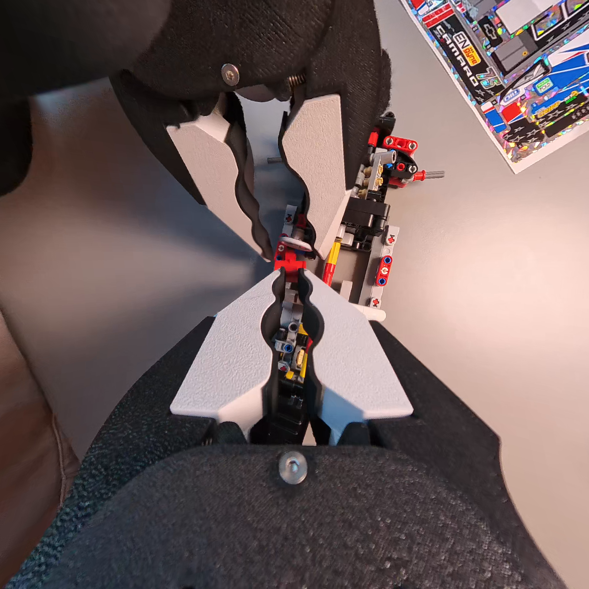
[INFO] point (x=435, y=48) distance from lens: 20 cm
[INFO] viewer distance to point (x=415, y=59): 20 cm
[INFO] point (x=537, y=186) camera range: 19 cm
[INFO] point (x=284, y=233) distance from viewpoint: 19 cm
[INFO] distance camera to point (x=106, y=259): 23 cm
[INFO] closer: point (x=447, y=372) or point (x=239, y=133): point (x=239, y=133)
